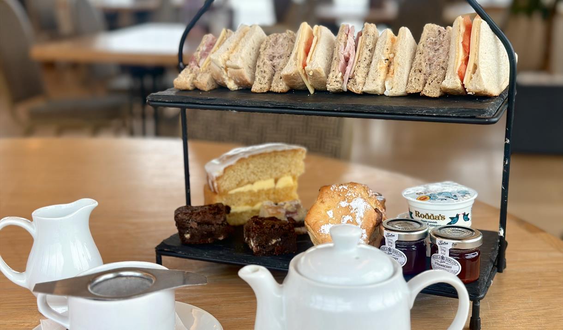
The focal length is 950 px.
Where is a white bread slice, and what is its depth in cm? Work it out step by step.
Location: (486, 63)
Endpoints: (483, 20), (488, 96)
Span in pixels = sqrt((488 - 483)^2 + (96 - 20)^2) = 76 px
Physical span ≈ 7.2 cm
Depth = focal length * physical span / span in pixels = 950 * 7.2 / 76 = 90.0 cm
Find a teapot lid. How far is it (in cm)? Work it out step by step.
Location: (345, 260)
Endpoints: (299, 258), (392, 261)
Span in pixels = sqrt((392 - 299)^2 + (261 - 258)^2) = 93 px
Physical span ≈ 6.8 cm
Depth = focal length * physical span / span in pixels = 950 * 6.8 / 93 = 69.5 cm
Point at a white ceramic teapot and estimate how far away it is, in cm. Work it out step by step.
Location: (343, 289)
Endpoints: (238, 275), (466, 291)
Span in pixels = sqrt((466 - 238)^2 + (291 - 275)^2) = 229 px
Physical span ≈ 16.7 cm
Depth = focal length * physical span / span in pixels = 950 * 16.7 / 229 = 69.3 cm
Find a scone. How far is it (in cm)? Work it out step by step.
Location: (344, 211)
Endpoints: (305, 219), (383, 202)
Span in pixels = sqrt((383 - 305)^2 + (219 - 202)^2) = 80 px
Physical span ≈ 7.8 cm
Depth = focal length * physical span / span in pixels = 950 * 7.8 / 80 = 92.6 cm
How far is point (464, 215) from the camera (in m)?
0.921
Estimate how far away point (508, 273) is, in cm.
97.0
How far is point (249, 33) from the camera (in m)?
1.020
